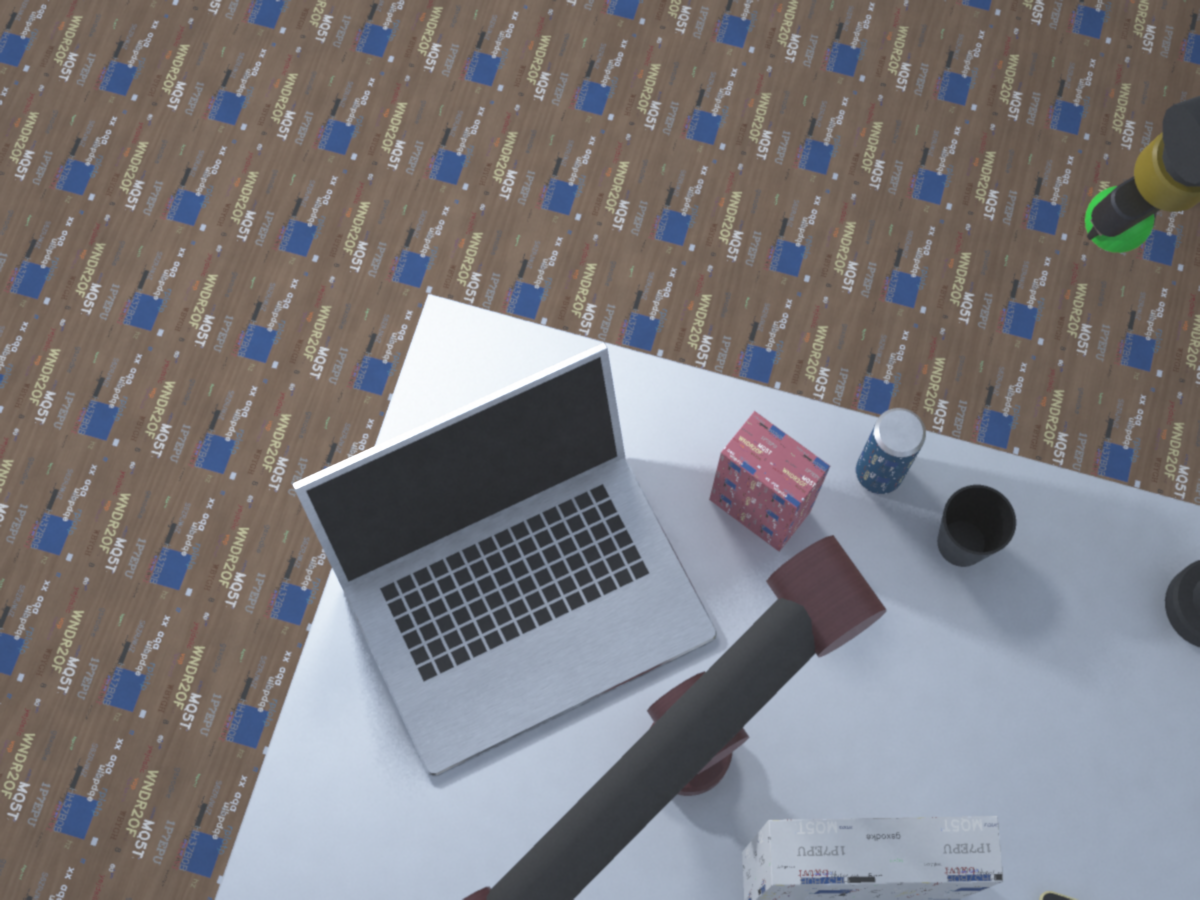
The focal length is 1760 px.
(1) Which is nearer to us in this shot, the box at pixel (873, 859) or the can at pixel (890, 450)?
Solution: The box
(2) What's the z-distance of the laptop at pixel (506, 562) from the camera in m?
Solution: 1.87 m
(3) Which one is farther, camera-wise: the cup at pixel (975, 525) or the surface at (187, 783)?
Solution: The surface at (187, 783)
